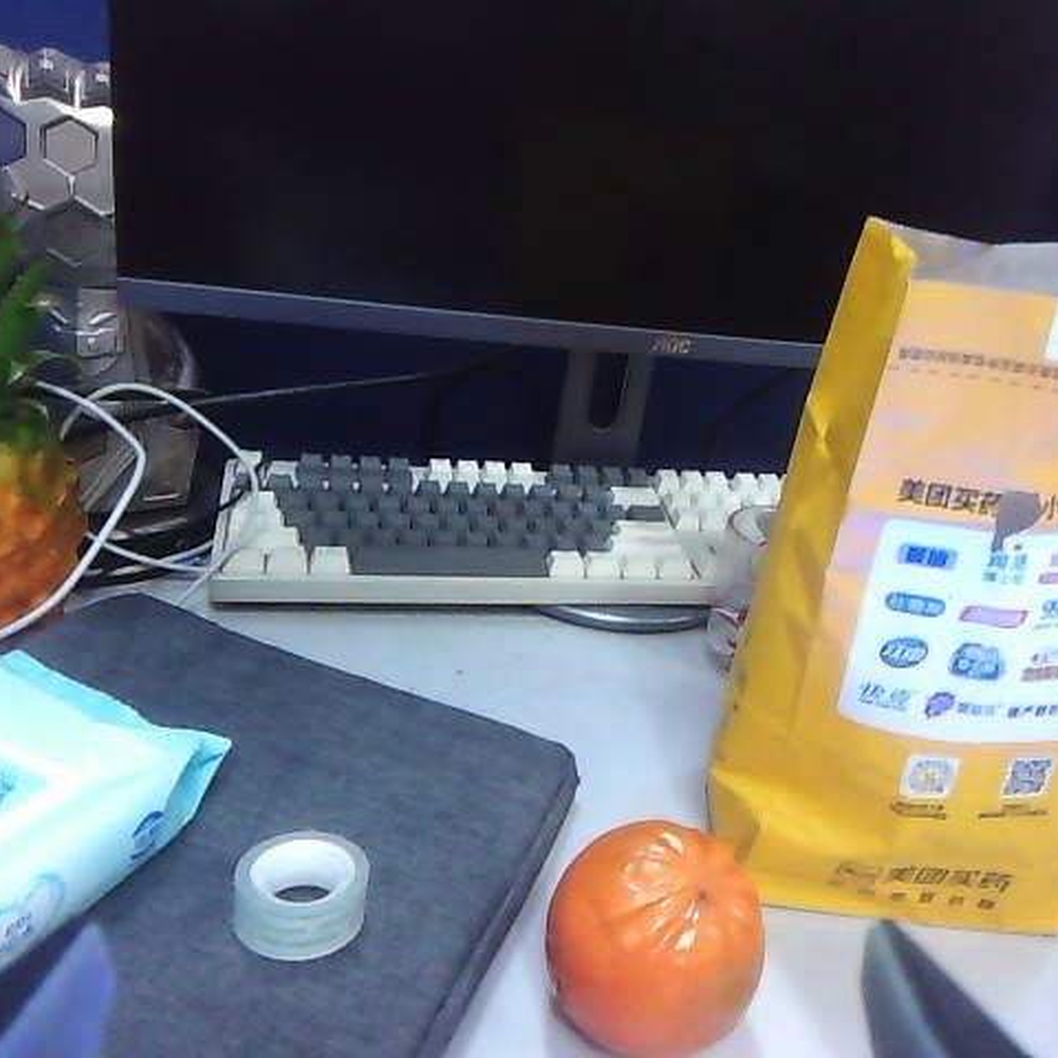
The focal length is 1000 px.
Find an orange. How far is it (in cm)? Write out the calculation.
Pixel: (653, 935)
Edge pixels: (547, 938), (763, 938)
Size in the image = 763 - 547 = 216 px
Real size: about 7.4 cm
Distance = focal length * real size / size in the image = 1000 * 7.4 / 216 = 34.3 cm
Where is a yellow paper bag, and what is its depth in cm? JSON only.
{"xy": [988, 598], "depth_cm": 34.5}
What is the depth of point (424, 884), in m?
0.380
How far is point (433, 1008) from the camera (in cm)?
33.3
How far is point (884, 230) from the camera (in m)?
0.357
